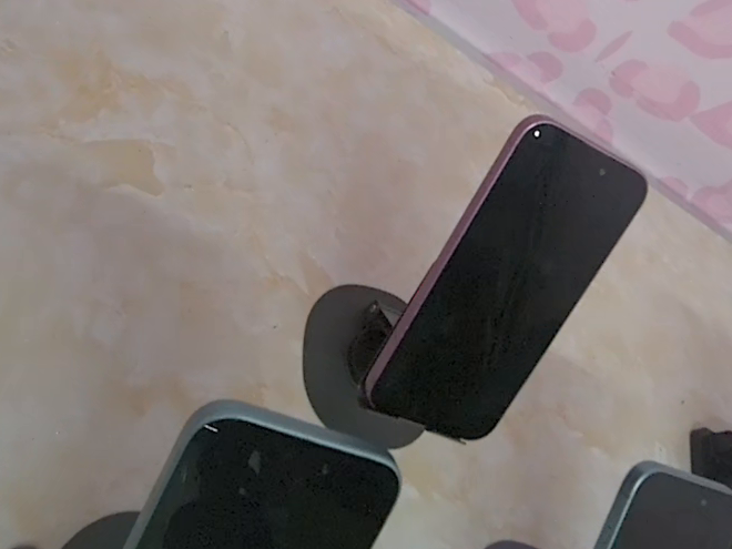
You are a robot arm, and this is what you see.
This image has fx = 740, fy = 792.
<question>How long is the purple-edged phone at (557, 201) from one end to the other?</question>
<answer>About 0.143 meters</answer>
<question>Which object, the round stand at (343, 329) or the purple-edged phone at (557, 201), has more distance to the camera?</question>
<answer>The round stand</answer>
